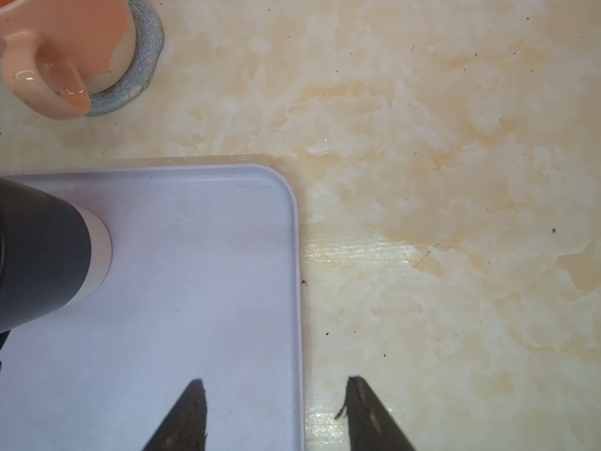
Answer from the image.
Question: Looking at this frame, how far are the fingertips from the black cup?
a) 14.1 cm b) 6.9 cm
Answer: a

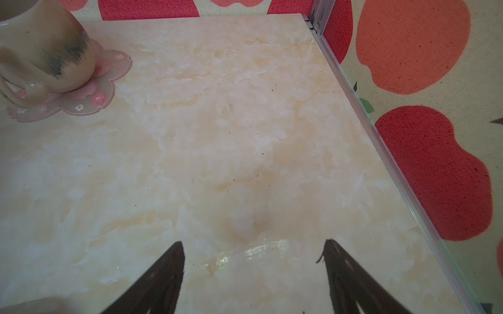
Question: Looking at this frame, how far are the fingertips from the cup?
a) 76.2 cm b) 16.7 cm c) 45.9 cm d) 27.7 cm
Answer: d

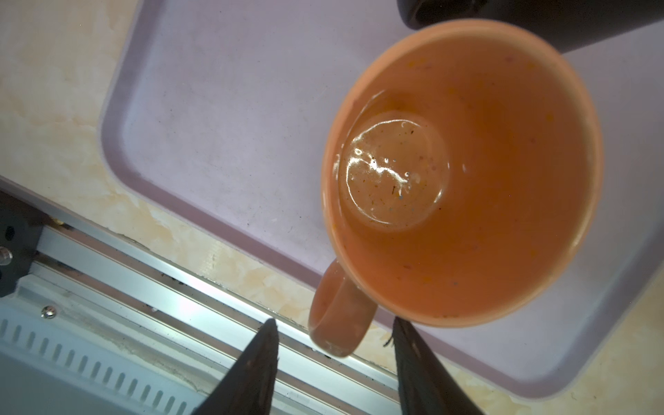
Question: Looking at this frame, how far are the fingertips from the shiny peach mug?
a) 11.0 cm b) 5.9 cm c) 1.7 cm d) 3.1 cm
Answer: a

